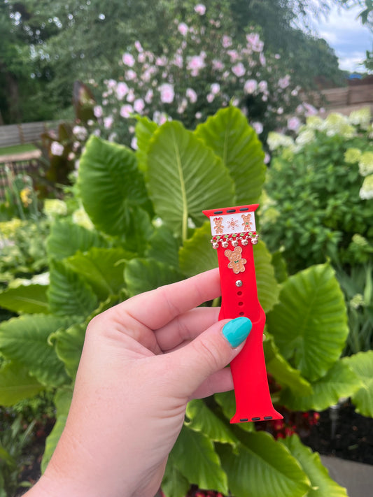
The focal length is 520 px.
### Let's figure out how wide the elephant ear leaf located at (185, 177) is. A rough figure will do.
1 foot.

